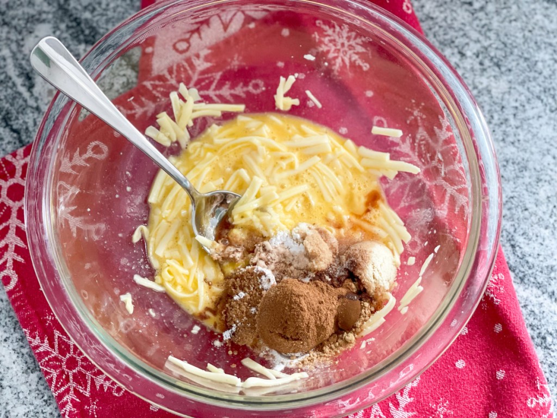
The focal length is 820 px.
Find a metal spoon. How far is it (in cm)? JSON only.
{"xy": [106, 111], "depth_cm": 41.5}
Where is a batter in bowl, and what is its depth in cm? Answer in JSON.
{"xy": [280, 235], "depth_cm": 44.5}
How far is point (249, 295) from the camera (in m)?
0.43
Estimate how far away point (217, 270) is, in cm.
45.1
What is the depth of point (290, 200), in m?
0.46
